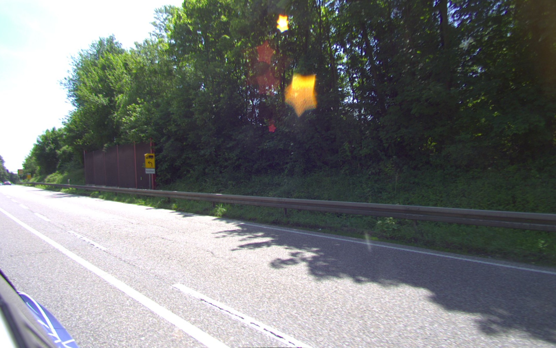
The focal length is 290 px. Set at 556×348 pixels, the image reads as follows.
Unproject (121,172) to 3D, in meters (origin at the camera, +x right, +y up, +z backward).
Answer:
(-12.83, 0.08, -24.40)

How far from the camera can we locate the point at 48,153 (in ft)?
195

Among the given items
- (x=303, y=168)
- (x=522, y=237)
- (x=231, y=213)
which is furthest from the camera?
(x=303, y=168)

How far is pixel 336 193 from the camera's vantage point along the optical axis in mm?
10949

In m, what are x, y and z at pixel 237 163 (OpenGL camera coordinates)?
(-2.24, 0.56, -17.87)

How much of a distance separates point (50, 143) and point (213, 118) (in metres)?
62.4

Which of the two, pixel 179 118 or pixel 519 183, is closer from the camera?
pixel 519 183

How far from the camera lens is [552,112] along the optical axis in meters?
8.94

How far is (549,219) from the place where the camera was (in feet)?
16.6

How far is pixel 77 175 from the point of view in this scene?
134ft

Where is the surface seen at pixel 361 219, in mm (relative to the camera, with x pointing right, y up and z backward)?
(2754, -1394, -9027)

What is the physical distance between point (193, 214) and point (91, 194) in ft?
55.3

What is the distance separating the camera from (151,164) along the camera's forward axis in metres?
17.9

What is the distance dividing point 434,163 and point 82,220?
1266cm

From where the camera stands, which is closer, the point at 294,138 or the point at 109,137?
the point at 294,138

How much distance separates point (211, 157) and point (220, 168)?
1.16 m

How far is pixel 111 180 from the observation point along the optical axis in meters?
26.5

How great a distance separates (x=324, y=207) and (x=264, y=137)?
8832mm

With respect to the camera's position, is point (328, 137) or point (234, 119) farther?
point (234, 119)

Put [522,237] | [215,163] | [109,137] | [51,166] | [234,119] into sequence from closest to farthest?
1. [522,237]
2. [234,119]
3. [215,163]
4. [109,137]
5. [51,166]

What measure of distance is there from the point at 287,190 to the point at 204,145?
11.1 m

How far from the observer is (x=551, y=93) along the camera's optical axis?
8136 millimetres

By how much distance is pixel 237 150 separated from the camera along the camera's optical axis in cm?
1596
